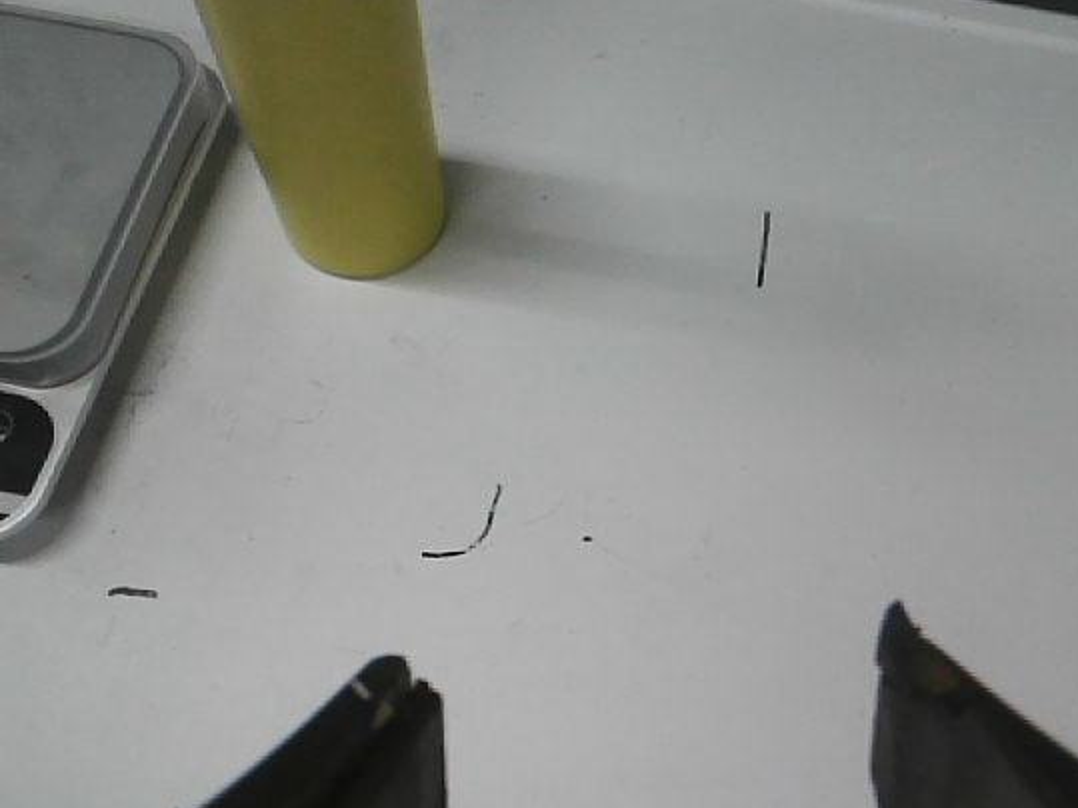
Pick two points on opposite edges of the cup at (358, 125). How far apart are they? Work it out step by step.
Actual size ~ 5.9 cm
Edge pixels: (248, 140), (430, 116)
Apparent size = sqrt((430 - 248)**2 + (140 - 116)**2) = 184 px
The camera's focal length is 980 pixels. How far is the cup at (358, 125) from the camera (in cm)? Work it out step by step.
Depth = focal length * actual size / apparent size = 980 * 5.9 / 184 = 31.4 cm
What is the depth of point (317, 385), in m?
0.360
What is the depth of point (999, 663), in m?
0.337
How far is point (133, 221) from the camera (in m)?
0.340
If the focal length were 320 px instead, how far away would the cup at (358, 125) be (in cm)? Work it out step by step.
Depth = focal length * actual size / apparent size = 320 * 5.9 / 184 = 10.3 cm
